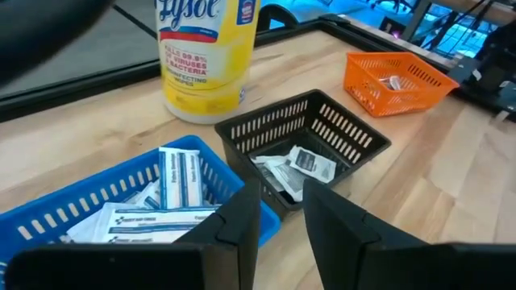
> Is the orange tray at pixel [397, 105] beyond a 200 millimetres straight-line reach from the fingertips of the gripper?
yes
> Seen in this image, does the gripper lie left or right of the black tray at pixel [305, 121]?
left
